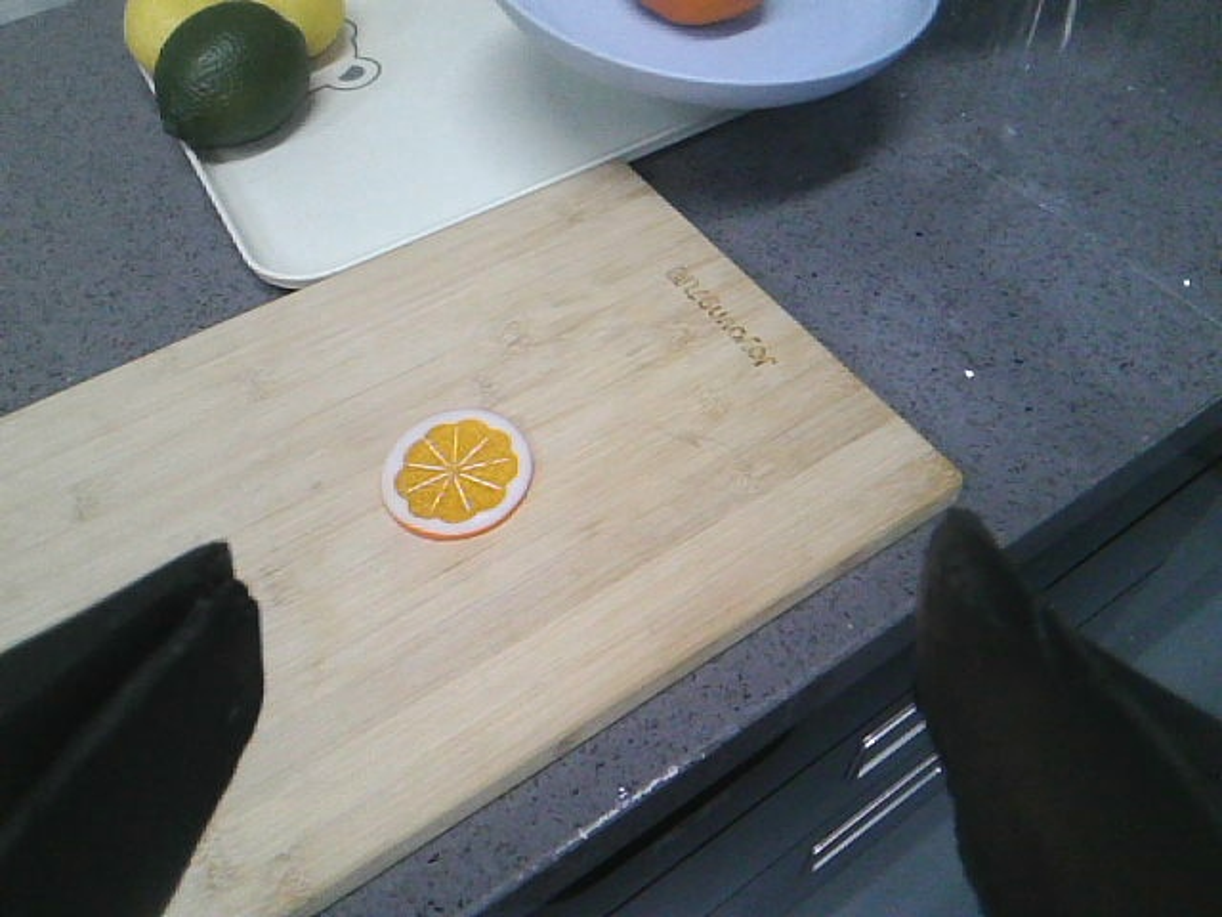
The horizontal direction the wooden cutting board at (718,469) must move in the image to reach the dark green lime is left.
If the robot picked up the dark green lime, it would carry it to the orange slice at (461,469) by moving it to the right in the frame.
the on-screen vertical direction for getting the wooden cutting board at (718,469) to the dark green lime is up
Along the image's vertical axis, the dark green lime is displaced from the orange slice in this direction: up.
